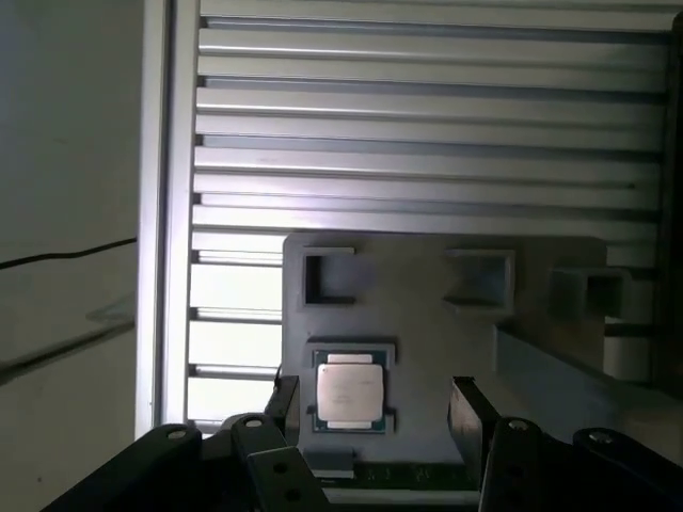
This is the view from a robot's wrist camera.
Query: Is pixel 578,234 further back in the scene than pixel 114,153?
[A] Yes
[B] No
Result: [B]
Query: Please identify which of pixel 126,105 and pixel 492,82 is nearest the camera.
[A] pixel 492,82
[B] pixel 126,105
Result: [A]
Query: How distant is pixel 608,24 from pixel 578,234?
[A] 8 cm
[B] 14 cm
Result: [B]
